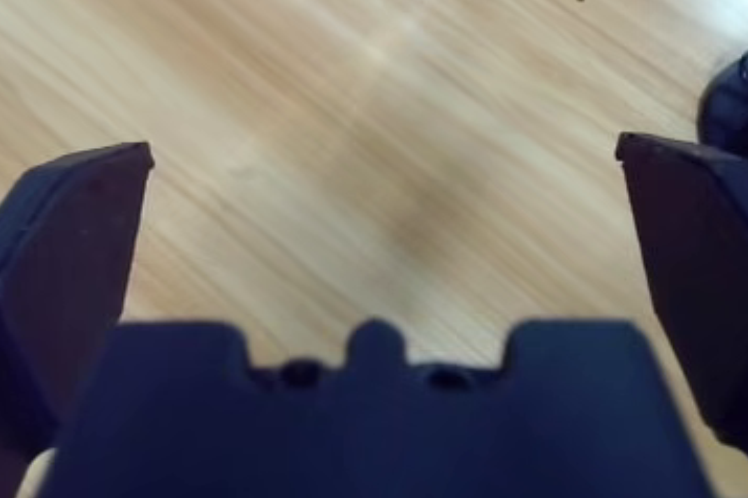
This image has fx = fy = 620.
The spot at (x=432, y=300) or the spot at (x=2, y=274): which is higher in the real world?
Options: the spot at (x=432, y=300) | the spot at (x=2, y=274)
the spot at (x=2, y=274)
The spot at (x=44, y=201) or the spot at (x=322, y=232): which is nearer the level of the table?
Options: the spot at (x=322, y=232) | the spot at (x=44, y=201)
the spot at (x=322, y=232)
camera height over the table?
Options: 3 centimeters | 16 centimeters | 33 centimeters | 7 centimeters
33 centimeters
